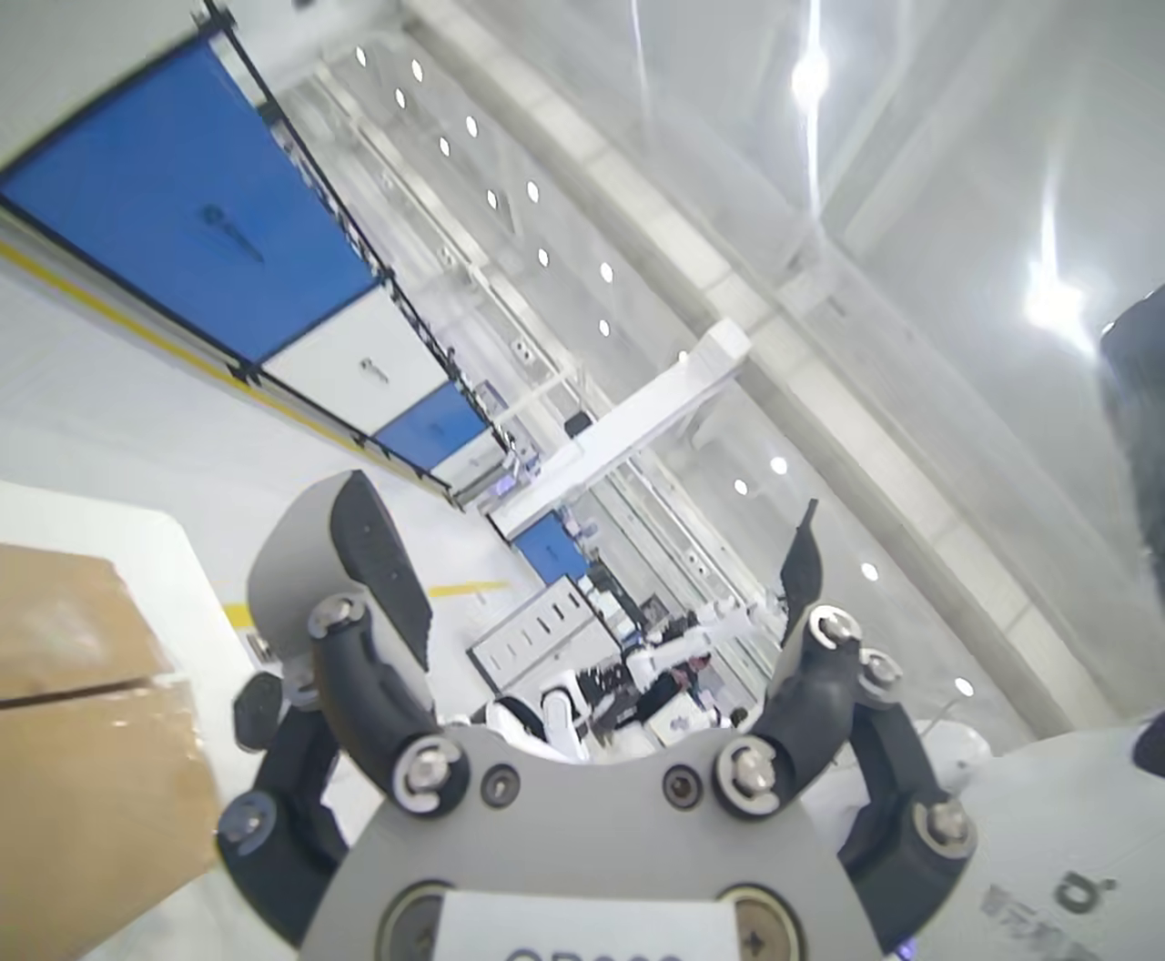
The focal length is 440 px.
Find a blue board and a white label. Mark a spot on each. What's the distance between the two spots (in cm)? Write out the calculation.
Blue board: at (439, 425), depth: about 456.3 cm
White label: at (479, 925), depth: about 4.5 cm
Offset in the image plane: about 175.1 cm
Depth offset = 456.3 - 4.5 = 451.8 cm
Total distance = sqrt(offset in the image plane^2 + depth offset^2) = sqrt(175.1^2 + 451.8^2) = 484.5 cm
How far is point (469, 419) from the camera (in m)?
4.821
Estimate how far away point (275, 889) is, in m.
0.059
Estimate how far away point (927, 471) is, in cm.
496.1
